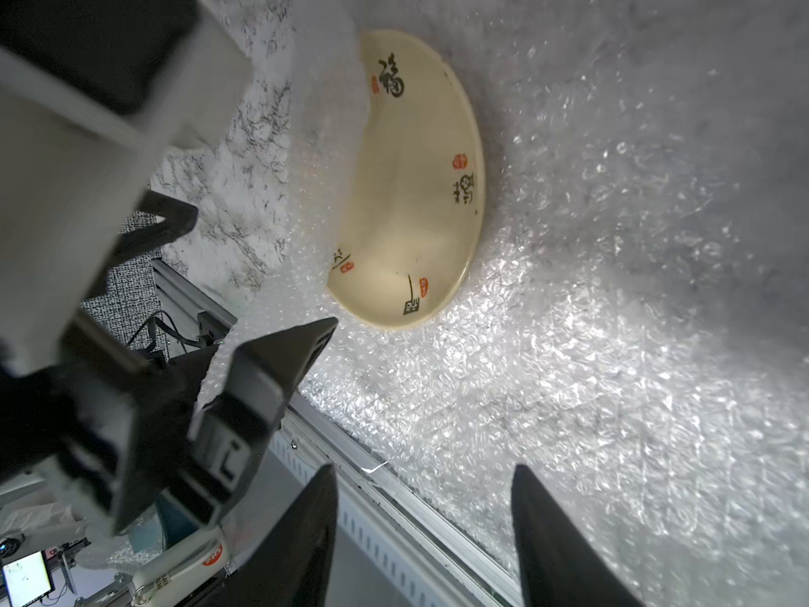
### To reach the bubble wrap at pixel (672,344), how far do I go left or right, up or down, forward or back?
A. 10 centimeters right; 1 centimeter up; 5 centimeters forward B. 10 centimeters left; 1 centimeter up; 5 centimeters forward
A.

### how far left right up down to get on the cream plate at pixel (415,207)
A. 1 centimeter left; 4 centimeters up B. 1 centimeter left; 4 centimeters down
A.

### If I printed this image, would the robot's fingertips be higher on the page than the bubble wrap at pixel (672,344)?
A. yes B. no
B.

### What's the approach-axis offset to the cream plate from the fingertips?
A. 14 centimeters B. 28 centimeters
A.

